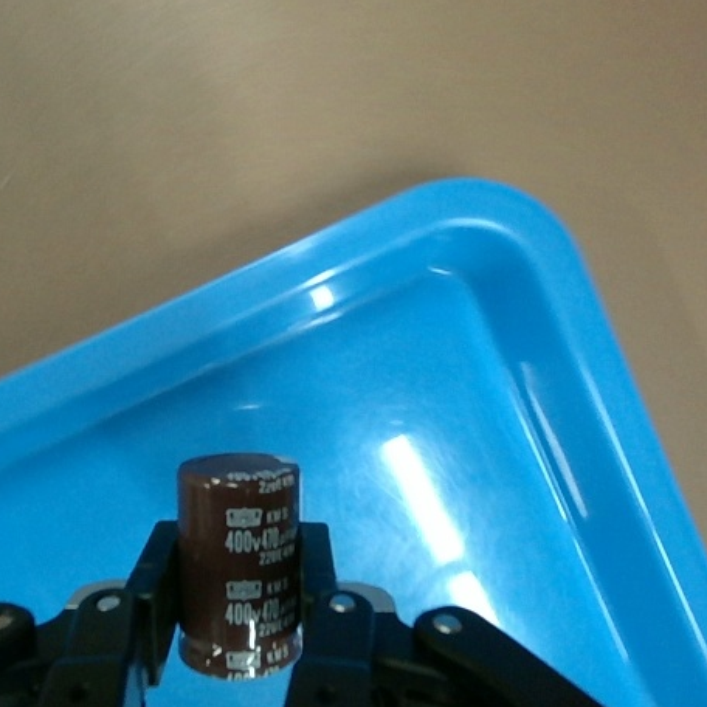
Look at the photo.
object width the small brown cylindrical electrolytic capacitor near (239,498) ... 2.7 centimeters
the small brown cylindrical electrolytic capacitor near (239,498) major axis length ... 4.9 centimeters
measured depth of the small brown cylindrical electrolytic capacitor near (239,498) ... 13.0 centimeters
